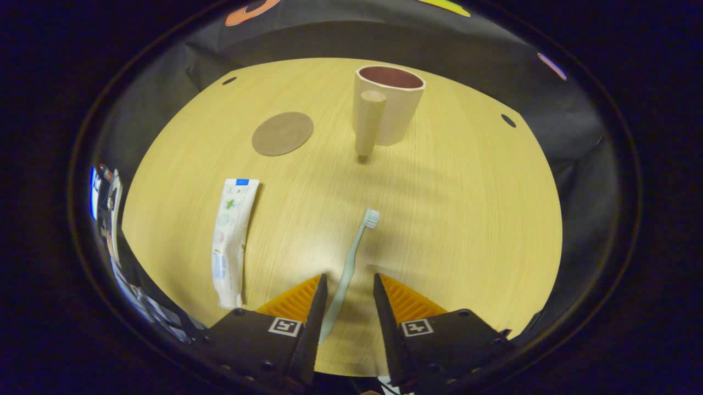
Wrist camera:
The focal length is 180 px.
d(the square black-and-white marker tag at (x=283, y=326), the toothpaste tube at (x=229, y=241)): 11.1cm
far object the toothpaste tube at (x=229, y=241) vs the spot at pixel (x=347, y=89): the spot at pixel (x=347, y=89)
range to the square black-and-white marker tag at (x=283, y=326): 5.9cm
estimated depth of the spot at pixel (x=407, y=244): 16.3cm
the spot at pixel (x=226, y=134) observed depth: 20.7cm
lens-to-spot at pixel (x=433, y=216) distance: 17.4cm
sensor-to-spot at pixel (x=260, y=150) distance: 19.6cm
